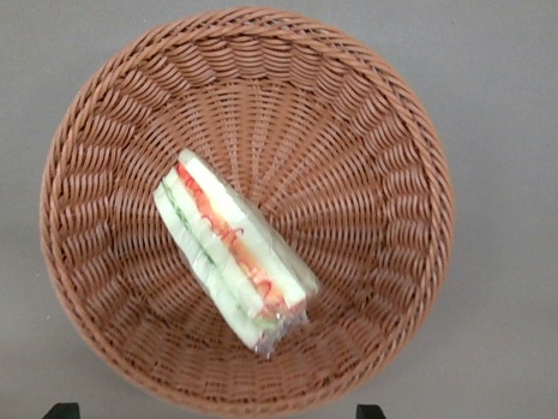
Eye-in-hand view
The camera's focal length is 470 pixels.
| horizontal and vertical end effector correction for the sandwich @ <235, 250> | right 0.0 centimetres / up 3.8 centimetres |
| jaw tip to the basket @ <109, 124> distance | 24.4 centimetres |
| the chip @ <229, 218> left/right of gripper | not in the image |
